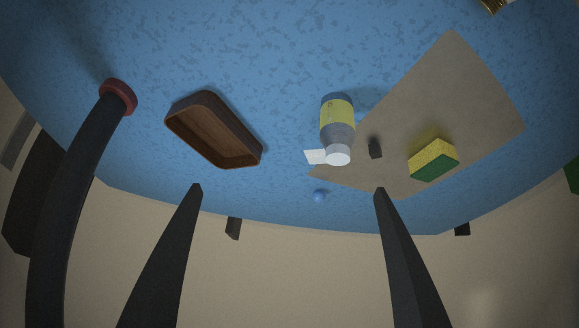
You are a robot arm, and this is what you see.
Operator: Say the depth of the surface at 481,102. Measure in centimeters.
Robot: 22.6 centimeters.
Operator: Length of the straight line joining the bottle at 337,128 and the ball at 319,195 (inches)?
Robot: 12.5 inches.
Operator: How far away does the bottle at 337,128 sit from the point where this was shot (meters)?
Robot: 0.243 meters.
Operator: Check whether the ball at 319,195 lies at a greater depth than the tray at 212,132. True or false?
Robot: True.
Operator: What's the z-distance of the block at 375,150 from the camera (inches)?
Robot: 13.8 inches.
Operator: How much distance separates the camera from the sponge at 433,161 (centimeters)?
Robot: 31.6 centimeters.
